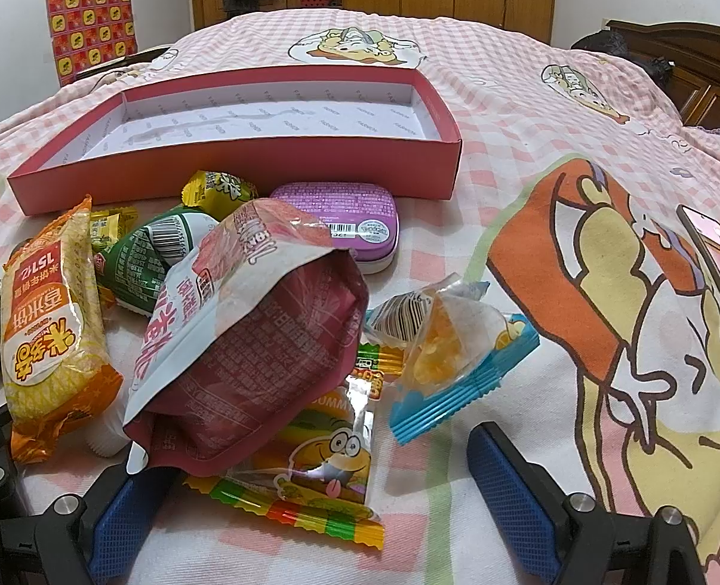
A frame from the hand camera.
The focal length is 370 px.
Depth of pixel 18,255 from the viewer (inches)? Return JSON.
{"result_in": 3.9}
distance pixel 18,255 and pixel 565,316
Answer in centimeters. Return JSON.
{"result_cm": 22.4}
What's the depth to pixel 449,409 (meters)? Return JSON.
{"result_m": 0.087}
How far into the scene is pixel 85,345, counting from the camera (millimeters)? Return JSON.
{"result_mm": 83}
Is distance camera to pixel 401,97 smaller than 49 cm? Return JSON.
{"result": true}
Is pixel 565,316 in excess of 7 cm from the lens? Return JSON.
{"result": true}
